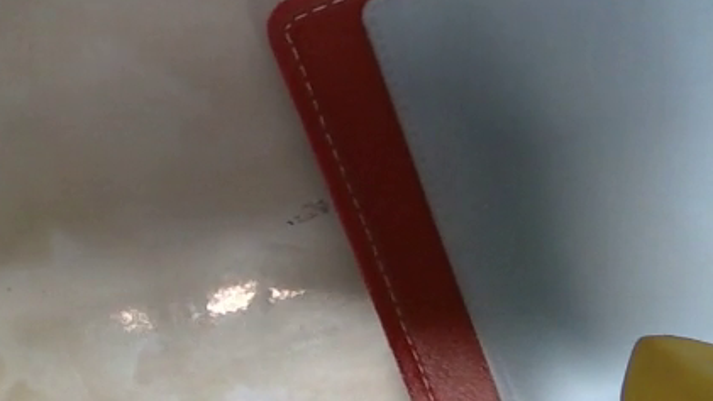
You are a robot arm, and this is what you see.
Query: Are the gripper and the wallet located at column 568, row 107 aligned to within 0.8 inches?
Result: nope
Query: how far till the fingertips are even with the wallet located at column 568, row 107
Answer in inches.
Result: 1.3
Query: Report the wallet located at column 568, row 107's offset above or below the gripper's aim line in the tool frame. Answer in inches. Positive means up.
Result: 1.0
